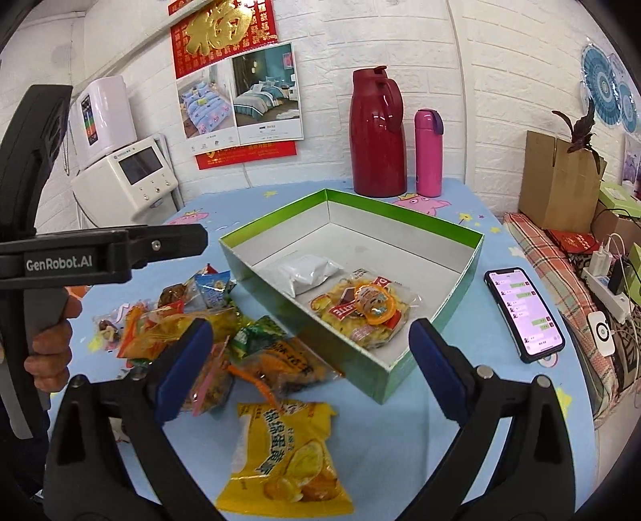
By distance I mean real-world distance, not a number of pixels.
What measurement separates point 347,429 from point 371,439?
2.3 centimetres

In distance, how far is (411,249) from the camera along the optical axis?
337mm

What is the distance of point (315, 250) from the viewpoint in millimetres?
392

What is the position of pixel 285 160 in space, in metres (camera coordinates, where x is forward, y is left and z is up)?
(0.685, 0.071, 0.269)

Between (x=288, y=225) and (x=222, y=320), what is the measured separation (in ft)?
0.71

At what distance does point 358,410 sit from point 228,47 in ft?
2.74

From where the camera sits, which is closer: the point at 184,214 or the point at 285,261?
the point at 285,261

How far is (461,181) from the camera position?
1.932ft

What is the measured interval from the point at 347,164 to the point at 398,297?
1.666 feet

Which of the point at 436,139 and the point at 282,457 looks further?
the point at 436,139

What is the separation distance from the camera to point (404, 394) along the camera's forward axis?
179mm

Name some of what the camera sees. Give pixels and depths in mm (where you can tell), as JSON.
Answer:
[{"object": "white appliance", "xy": [132, 176], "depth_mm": 610}, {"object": "phone", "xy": [523, 313]}, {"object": "green-rimmed white box", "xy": [427, 272], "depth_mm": 302}, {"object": "yellow packet", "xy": [283, 453], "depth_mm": 125}, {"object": "white packet", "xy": [307, 271], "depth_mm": 301}]

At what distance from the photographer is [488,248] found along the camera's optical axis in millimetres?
315

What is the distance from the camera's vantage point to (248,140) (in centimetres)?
65.1

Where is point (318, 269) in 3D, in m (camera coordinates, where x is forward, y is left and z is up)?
(0.308, -0.011, -0.022)

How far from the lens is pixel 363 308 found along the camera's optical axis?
0.22 metres

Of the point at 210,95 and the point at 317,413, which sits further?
the point at 210,95

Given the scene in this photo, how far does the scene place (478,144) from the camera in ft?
1.69
